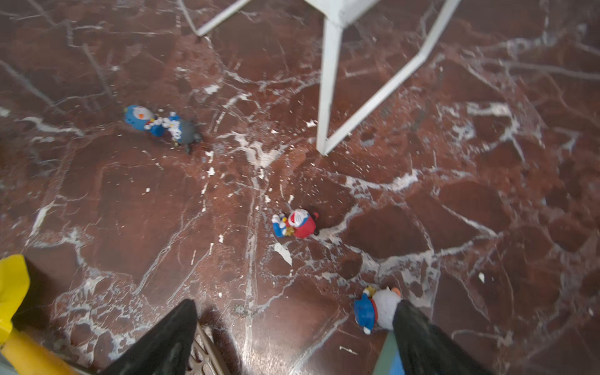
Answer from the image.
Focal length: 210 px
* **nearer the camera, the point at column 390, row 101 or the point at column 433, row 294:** the point at column 433, row 294
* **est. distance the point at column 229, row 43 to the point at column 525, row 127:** 42.0 centimetres
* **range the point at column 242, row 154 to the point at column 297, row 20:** 23.6 centimetres
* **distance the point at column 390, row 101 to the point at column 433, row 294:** 22.1 centimetres
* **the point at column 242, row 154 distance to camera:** 27.5 centimetres
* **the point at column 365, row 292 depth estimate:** 21.2 centimetres
